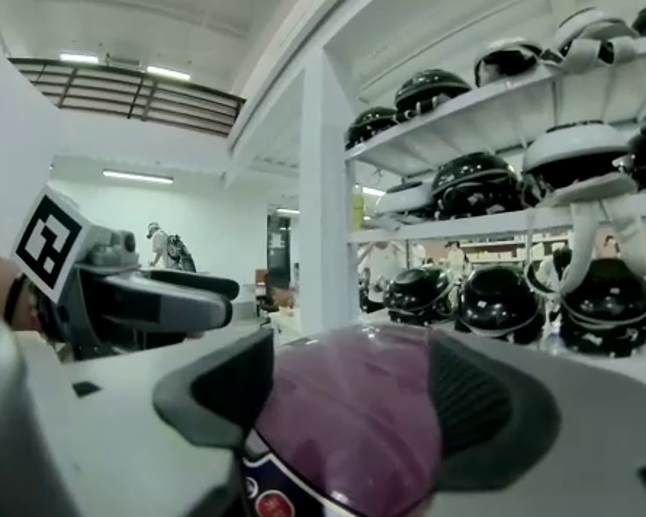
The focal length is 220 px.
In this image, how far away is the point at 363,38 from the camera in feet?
2.921

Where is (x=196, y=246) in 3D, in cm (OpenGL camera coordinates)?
(-242.9, 17.8, -400.0)

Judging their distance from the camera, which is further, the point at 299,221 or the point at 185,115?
the point at 185,115

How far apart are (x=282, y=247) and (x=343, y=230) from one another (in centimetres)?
433.2

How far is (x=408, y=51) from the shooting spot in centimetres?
114.6

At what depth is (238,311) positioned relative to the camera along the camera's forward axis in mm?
4333

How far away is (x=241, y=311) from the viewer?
4366 mm

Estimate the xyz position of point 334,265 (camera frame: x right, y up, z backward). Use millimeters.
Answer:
(55, -33, -1064)

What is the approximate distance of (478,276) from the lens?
71.0 cm

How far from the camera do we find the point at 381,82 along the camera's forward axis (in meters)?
1.533

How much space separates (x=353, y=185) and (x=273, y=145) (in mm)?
2285

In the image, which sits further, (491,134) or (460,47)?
(460,47)

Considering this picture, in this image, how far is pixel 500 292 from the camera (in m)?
0.602

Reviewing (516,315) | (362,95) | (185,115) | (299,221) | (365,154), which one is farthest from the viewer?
(185,115)

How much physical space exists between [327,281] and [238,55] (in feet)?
19.571

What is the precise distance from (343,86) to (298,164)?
2.483 meters

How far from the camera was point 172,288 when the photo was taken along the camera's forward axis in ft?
0.465

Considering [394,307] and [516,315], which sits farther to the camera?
[394,307]

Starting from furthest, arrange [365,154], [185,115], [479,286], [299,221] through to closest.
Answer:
[185,115] → [299,221] → [365,154] → [479,286]

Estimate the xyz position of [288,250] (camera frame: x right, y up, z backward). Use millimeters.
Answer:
(-846, 184, -5339)

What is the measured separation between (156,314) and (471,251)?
18.881 ft

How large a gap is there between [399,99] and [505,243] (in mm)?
4958

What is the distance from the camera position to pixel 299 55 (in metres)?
1.241
